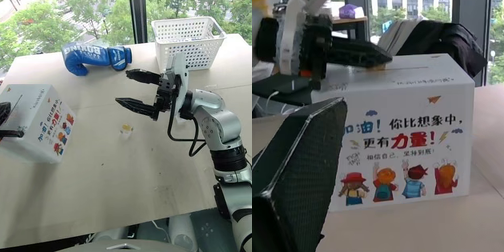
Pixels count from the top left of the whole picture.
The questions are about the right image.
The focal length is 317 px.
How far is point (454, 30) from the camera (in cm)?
92.6
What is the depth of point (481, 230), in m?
0.318
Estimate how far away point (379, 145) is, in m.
0.325
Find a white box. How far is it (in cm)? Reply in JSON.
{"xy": [409, 129], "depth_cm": 32.4}
